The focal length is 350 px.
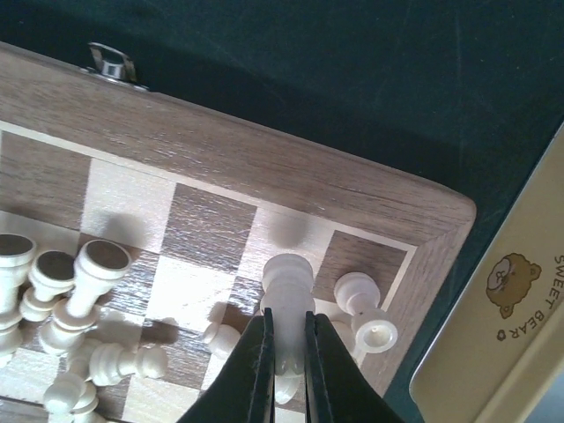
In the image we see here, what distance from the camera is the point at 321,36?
5.21 inches

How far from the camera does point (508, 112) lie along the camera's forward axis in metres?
0.14

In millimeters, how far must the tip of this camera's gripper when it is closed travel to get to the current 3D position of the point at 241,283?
46

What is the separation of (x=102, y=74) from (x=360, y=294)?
0.12 m

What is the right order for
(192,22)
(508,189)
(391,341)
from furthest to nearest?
(508,189) > (192,22) > (391,341)

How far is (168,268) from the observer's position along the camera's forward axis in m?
0.14

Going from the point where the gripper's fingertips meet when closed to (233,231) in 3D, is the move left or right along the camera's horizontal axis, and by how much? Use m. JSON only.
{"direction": "left", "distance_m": 0.020}

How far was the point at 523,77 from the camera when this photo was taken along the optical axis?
0.14 metres

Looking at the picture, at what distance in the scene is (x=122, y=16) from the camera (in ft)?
0.42

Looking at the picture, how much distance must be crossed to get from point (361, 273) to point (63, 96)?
0.405 ft

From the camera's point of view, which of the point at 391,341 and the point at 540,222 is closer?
the point at 391,341

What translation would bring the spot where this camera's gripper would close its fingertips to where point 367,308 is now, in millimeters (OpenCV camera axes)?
(28, -1, 21)

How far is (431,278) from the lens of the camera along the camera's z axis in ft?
0.46

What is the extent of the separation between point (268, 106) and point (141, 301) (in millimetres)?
94

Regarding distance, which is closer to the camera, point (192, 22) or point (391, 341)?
point (391, 341)

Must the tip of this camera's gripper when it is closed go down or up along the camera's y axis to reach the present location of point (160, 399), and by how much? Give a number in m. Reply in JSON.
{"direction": "down", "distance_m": 0.051}

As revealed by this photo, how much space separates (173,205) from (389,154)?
0.300 ft

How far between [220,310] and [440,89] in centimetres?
12.7

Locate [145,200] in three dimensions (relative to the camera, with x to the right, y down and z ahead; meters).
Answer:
(-0.048, -0.004, 0.126)

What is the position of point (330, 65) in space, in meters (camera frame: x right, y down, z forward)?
(0.021, -0.058, 0.136)

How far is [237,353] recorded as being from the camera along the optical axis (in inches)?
2.69

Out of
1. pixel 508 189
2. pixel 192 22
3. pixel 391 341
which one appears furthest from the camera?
pixel 508 189

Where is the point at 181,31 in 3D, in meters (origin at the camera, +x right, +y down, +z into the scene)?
(-0.037, -0.069, 0.130)

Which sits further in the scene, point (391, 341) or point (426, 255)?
point (426, 255)

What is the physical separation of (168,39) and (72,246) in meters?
0.09

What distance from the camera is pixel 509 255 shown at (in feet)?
0.49

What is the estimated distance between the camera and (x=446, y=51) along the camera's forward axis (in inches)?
5.33
